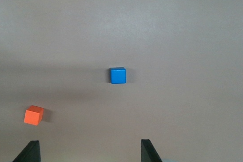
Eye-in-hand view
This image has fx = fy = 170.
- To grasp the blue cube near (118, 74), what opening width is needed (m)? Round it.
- 0.06 metres
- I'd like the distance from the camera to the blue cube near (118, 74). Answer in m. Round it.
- 0.58 metres
